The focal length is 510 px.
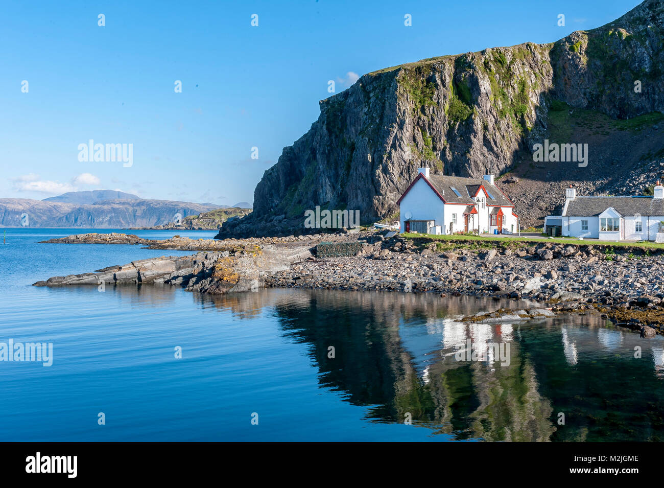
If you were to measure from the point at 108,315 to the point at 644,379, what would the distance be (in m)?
29.2

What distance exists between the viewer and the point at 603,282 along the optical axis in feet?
107

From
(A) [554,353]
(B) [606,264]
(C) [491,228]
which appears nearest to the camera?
(A) [554,353]

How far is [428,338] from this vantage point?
2398 cm

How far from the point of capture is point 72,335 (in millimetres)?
26688

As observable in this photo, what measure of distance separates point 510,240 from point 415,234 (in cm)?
1144

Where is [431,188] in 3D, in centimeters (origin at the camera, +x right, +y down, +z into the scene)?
(1168, -651, 5925)

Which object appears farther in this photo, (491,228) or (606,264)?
(491,228)

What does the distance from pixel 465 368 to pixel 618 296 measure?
16.2 m

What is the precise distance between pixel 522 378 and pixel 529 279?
20.0 m

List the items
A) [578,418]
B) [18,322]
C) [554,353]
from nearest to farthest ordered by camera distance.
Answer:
[578,418] < [554,353] < [18,322]

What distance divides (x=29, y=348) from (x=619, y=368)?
24.7 metres

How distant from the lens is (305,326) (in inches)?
1099

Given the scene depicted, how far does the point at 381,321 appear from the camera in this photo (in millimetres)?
28422

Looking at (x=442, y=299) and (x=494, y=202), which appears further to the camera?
(x=494, y=202)

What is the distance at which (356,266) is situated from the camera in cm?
4850

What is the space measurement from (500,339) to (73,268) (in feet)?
207

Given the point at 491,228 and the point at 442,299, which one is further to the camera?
the point at 491,228

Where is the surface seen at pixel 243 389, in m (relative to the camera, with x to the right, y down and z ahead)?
(-3.00, 4.91, 17.14)

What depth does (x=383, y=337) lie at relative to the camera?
80.5ft

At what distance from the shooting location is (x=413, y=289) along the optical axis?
38875 millimetres

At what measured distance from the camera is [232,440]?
13.1 m

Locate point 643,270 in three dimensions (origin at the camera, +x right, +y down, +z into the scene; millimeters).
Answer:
(21736, 1819, 35375)
